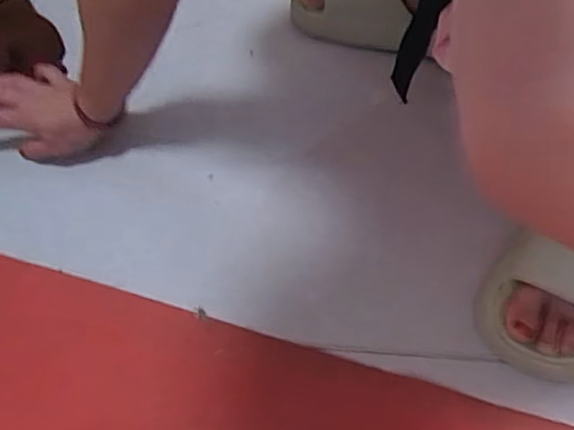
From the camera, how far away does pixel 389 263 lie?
0.559 metres

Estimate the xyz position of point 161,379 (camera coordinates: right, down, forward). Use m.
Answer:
(-0.103, 0.134, 0.499)

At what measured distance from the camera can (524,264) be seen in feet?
1.557

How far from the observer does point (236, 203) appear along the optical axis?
592 millimetres

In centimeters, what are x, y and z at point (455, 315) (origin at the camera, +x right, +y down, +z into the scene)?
(14.0, 8.4, 51.0)

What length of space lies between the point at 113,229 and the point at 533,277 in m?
0.368

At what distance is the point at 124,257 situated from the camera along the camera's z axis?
0.552 meters

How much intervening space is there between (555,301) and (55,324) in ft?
1.341

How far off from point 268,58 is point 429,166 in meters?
0.217

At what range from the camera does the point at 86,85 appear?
52.9 centimetres

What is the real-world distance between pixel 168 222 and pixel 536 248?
1.057ft

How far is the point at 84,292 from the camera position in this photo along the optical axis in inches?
20.68

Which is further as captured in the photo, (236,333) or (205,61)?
(205,61)

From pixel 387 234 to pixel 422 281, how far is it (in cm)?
6.0

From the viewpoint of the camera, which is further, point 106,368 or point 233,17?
point 233,17

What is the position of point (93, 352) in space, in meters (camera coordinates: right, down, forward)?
(-0.162, 0.115, 0.511)

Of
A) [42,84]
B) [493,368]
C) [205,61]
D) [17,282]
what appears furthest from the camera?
[205,61]

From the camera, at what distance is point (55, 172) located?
0.606 metres

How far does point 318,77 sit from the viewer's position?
0.657 metres

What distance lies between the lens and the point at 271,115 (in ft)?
2.088

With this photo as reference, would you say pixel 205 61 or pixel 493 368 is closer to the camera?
pixel 493 368

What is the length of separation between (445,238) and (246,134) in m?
0.225

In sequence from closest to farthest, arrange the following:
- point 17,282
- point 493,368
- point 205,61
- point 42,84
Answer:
point 493,368 → point 17,282 → point 42,84 → point 205,61
